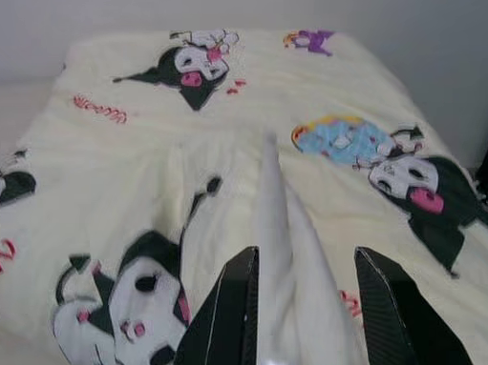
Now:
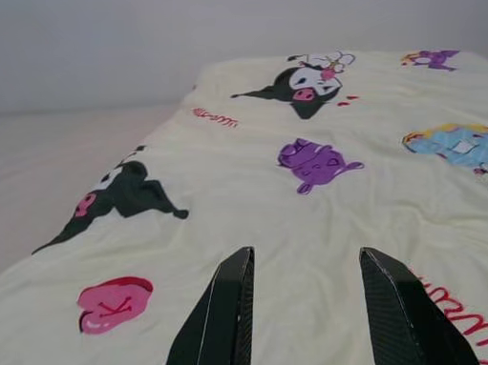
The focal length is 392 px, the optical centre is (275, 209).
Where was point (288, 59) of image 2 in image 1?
[171, 36]
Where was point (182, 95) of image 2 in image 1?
[52, 72]
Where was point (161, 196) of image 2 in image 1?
hidden
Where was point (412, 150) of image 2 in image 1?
[300, 149]
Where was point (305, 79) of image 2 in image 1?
[190, 61]
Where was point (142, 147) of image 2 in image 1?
[23, 152]
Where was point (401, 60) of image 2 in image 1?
[283, 41]
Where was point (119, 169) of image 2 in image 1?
[1, 182]
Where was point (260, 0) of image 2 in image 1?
out of view
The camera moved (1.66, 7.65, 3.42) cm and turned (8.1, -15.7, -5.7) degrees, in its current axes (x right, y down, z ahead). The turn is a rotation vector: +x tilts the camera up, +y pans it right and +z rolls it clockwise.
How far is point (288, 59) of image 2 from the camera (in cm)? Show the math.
Same point in image 1: (171, 36)
Lens distortion: small
Corrected for the turn = (171, 36) rotated by (-8.1, 15.7, 5.7) degrees = (297, 99)
Shift in y = 99 − 59 = 40 px
Pixels from centre = 99 − 209 = -110 px
Depth = (focal length × move down − pixels from centre × move ahead) / shift = (392 × 7.65 − (-110) × 3.42) / 40 = (2998.8 − (-376.2)) / 40 = 3375 / 40 = 84.4 cm
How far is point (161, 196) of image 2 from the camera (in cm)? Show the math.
Same point in image 1: hidden, so can't triangulate
Depth ≈ 51.2 cm
